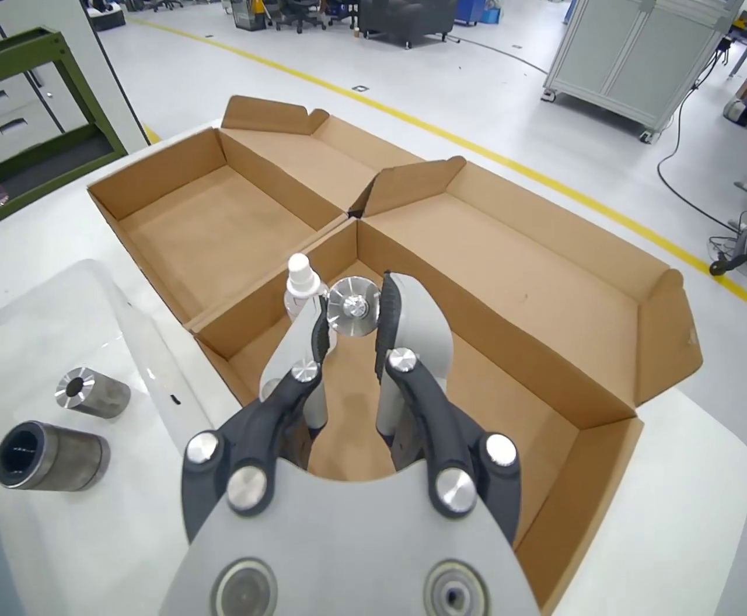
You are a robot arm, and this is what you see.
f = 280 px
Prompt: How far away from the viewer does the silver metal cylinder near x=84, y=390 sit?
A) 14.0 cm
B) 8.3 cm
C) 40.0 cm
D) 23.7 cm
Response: D)

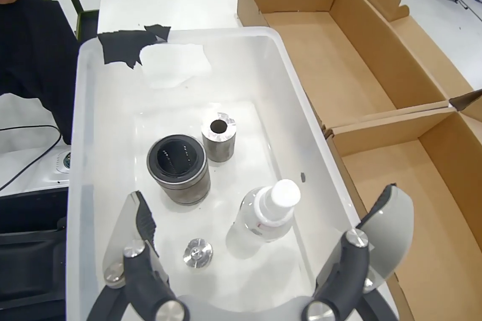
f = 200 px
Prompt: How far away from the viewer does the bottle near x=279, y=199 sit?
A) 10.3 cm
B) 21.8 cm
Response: A)

